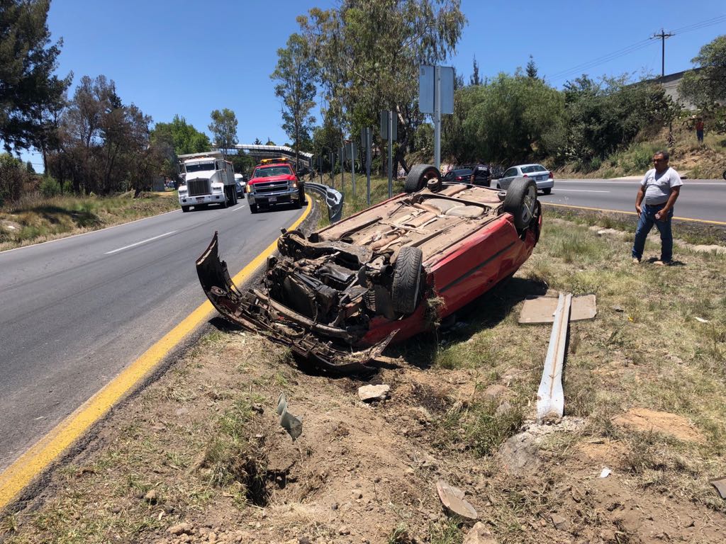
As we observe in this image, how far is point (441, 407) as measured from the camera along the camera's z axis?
13.3ft

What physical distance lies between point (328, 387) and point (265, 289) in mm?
1858

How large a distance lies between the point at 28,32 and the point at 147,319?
72.6 feet

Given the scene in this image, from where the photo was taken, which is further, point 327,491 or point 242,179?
point 242,179

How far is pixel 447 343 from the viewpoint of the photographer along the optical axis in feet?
17.6

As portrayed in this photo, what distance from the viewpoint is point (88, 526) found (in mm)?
2180

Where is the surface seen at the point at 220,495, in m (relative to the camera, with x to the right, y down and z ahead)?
(-0.70, 1.11, 2.48)

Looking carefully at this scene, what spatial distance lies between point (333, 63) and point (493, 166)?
46.4ft

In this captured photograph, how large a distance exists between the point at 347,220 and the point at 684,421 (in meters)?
4.35

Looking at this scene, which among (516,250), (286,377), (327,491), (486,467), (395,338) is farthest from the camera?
(516,250)

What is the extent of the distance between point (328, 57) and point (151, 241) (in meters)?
26.8

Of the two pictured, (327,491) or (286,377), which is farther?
(286,377)

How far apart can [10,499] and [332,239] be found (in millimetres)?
4102

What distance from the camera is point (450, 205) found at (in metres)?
6.66

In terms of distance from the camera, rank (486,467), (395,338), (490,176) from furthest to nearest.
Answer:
(490,176) → (395,338) → (486,467)

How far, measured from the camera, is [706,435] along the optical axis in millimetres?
3215

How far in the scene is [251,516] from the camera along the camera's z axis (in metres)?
2.38

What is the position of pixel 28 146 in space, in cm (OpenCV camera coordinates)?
(-1501, -565, 2250)

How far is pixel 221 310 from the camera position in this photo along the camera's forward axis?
4809mm

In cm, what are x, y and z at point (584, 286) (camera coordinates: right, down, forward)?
(294, 19, 664)

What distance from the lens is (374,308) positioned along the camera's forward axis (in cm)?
464

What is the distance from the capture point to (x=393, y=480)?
280cm

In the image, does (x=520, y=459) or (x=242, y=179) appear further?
(x=242, y=179)
